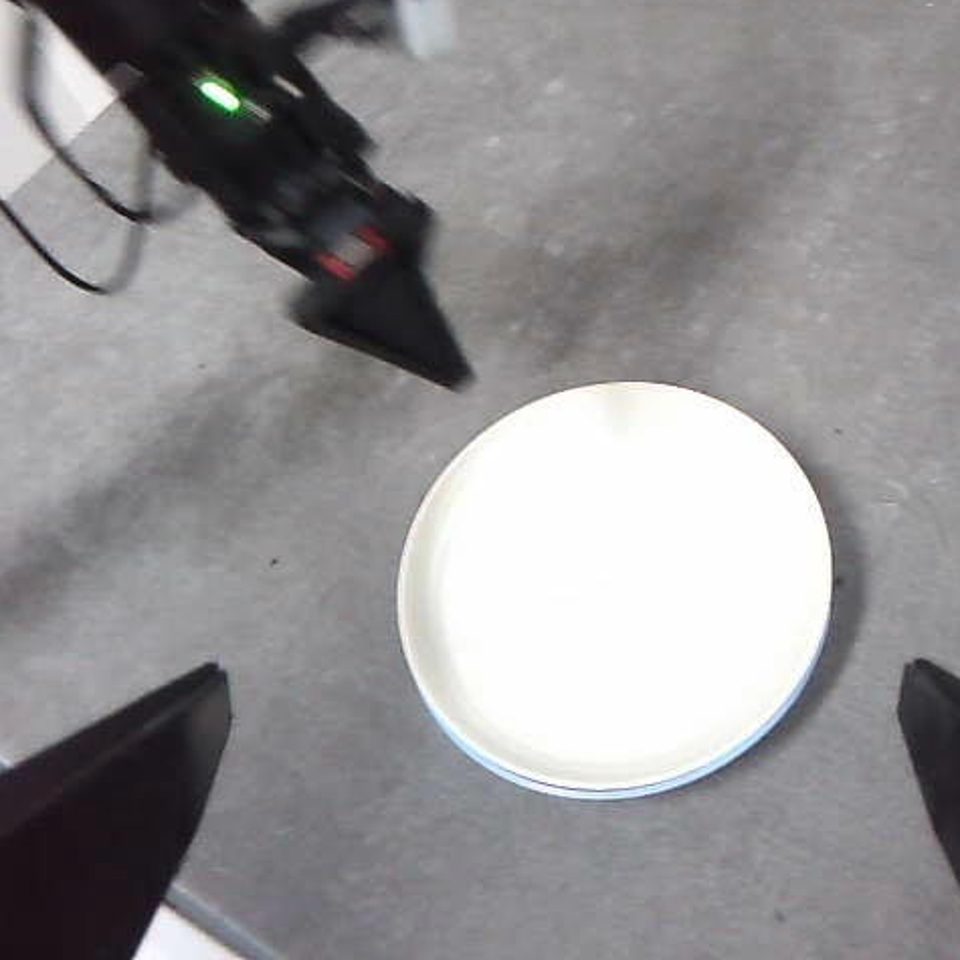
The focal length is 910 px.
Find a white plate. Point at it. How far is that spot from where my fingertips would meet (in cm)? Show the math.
Where the fingertips would meet: pixel (571, 690), depth ≈ 12.3 cm
White plate: pixel (619, 577), depth ≈ 44.9 cm
Forward = object depth - fingertip depth = 44.9 - 12.3 = 32.6 cm
Right of the fingertips ≈ 2.6 cm
Down from the fingertips ≈ 2.2 cm
Straight-line distance = √(forward² + right² + down²) = √(32.6² + 2.6² + 2.2²) = 32.8 cm
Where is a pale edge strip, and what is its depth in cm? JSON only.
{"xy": [23, 182], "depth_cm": 79.3}
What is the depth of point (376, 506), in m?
0.51
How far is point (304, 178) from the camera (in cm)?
33.8
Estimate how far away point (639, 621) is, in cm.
43.5
